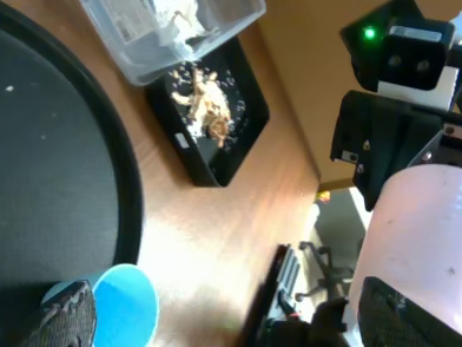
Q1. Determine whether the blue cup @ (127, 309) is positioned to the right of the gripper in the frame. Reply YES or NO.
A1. NO.

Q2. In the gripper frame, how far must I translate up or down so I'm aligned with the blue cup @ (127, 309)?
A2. Down 20.1 cm.

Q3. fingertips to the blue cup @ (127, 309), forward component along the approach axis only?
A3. 18.3 cm.

